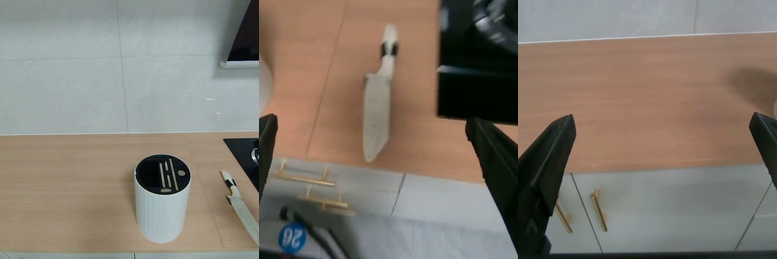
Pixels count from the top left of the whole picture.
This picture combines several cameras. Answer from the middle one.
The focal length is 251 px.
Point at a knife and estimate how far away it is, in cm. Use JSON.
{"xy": [378, 113], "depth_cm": 41.9}
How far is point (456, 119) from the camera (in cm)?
41.6
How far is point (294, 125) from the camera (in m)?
0.434
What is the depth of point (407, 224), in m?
1.071
